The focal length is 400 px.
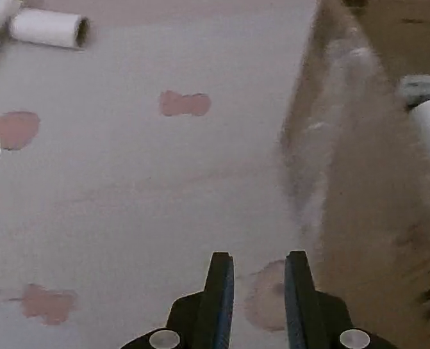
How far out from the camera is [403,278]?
0.569ft

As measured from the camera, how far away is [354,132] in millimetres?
219

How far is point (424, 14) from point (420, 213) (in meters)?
0.196

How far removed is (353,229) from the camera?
229 mm

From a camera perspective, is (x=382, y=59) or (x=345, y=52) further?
(x=382, y=59)

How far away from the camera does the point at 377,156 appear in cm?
19.6

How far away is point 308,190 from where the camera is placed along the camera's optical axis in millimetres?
305

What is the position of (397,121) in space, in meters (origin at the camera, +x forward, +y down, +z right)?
(0.172, -0.025, 0.086)

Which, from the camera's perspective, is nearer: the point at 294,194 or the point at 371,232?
the point at 371,232

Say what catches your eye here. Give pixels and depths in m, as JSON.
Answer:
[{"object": "open box", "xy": [389, 138], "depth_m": 0.182}]

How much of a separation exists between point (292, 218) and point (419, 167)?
190mm

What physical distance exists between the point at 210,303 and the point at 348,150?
0.533 feet

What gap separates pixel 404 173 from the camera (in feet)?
0.557

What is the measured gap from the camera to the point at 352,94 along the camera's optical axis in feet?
0.708

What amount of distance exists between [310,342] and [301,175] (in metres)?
0.246

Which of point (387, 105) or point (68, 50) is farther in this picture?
point (68, 50)

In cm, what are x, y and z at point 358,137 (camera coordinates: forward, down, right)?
(21.5, -2.1, 8.2)

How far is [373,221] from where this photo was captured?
20.3 centimetres
